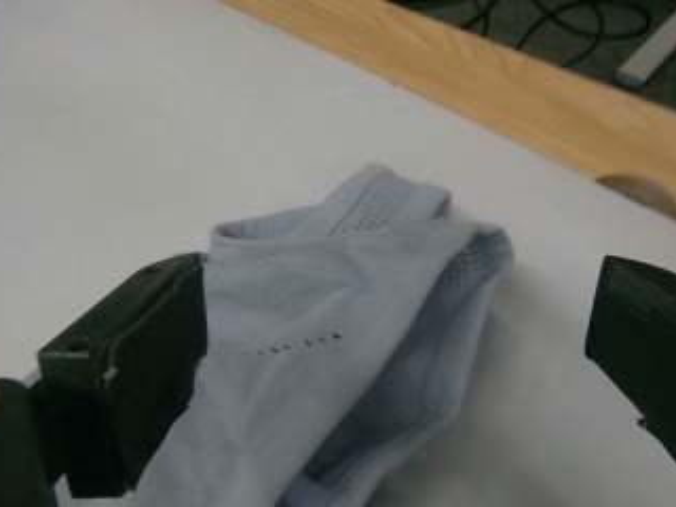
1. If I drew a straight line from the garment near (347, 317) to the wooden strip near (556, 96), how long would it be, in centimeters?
Around 23.2 cm.
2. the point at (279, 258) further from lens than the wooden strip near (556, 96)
No.
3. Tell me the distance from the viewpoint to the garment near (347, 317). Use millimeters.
Around 165 mm.
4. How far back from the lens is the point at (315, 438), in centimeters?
Around 14.6 cm.
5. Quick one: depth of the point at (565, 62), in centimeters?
Around 123.2 cm.
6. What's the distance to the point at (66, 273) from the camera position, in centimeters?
Around 24.1 cm.
